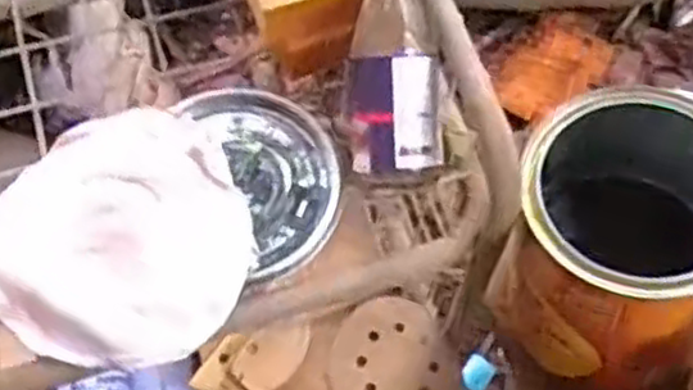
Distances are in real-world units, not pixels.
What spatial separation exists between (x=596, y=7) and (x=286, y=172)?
1.400m

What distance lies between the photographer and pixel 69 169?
2.069ft

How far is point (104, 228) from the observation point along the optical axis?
61.5 centimetres

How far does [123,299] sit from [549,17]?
58.63 inches

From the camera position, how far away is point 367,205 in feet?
2.045

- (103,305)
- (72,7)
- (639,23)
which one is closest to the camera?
(103,305)

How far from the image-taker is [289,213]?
640 mm

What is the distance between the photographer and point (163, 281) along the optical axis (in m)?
0.604

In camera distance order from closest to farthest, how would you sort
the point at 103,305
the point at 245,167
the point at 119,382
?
1. the point at 103,305
2. the point at 245,167
3. the point at 119,382

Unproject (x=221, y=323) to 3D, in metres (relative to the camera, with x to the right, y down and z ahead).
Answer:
(-0.082, 0.085, 0.603)

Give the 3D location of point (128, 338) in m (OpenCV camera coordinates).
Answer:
(-0.140, 0.092, 0.592)

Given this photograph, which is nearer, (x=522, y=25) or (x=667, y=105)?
(x=667, y=105)

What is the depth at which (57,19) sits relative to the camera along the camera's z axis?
0.738 m

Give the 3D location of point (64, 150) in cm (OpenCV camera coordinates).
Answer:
(-19.7, -3.1, 64.1)

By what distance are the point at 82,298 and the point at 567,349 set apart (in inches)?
13.58

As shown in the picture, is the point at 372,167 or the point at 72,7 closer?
the point at 372,167

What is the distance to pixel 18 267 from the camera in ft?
1.991

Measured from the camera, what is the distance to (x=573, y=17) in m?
1.887

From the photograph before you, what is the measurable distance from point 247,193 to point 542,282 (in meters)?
0.221

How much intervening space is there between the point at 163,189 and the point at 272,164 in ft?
0.265

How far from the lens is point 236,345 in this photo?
79.7 cm

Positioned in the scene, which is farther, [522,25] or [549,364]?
[522,25]

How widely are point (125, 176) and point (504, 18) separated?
141.9 centimetres
